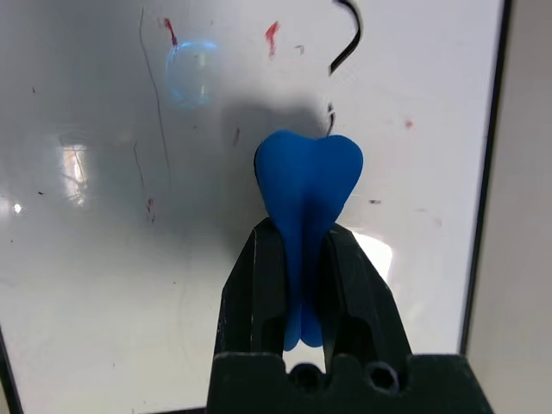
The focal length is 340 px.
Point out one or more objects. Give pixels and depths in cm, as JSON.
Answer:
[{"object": "short black stroke", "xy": [354, 45], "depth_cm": 13.9}, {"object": "blue eraser", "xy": [310, 185], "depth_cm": 11.1}]

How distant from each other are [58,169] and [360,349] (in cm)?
11.8

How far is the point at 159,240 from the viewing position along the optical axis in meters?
0.140

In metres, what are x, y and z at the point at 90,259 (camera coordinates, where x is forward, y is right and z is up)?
(0.134, -0.072, -0.021)

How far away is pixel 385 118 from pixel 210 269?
0.103 metres

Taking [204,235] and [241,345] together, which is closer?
[241,345]

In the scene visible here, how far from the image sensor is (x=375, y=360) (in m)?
0.071

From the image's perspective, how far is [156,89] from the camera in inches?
4.90

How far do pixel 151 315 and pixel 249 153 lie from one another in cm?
8.2

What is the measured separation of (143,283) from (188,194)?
0.043 m

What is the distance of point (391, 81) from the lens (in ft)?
0.485

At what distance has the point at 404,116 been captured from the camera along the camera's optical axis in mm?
154

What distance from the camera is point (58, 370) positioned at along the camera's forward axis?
14.1 centimetres

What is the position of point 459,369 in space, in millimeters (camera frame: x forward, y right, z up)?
(64, 36, -31)

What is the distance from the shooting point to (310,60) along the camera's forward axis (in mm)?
136

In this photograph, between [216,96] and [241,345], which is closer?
[241,345]

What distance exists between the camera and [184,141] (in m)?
0.132

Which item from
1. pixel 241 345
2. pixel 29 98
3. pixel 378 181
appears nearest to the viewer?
pixel 241 345
